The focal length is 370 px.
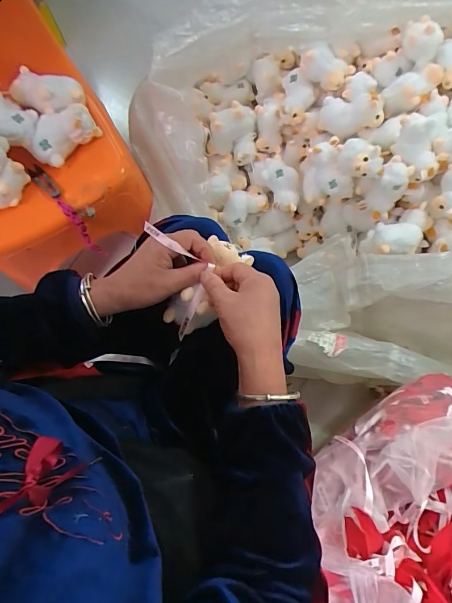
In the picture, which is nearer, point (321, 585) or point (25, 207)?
point (321, 585)

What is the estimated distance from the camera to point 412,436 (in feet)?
1.79

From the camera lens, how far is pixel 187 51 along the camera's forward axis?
646mm

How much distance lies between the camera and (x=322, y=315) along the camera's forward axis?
0.74 m

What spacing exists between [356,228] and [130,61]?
0.90m

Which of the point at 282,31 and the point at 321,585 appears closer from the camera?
the point at 321,585

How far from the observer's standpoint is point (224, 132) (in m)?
0.81

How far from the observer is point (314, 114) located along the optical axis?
2.649 ft

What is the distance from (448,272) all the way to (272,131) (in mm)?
484

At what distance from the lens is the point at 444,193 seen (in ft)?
2.30

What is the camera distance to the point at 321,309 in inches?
29.06

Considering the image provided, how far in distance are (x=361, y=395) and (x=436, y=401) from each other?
268 millimetres

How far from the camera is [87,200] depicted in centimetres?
64.5

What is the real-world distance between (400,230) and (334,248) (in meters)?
0.13

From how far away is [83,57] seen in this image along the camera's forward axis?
4.057ft

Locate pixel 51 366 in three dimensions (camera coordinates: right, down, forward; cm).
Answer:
(-21.5, 8.0, 46.3)

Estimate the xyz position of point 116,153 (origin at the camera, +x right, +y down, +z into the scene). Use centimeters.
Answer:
(-19.8, -26.9, 67.9)

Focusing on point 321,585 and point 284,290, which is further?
point 284,290

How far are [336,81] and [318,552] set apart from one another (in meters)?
0.81

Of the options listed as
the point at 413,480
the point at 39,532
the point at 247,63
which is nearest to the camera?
the point at 39,532

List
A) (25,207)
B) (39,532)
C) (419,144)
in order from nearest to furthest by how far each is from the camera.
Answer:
1. (39,532)
2. (25,207)
3. (419,144)

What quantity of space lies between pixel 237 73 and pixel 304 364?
0.65 m

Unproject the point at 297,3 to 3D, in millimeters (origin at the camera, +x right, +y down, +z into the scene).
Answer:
(135, -565, 710)
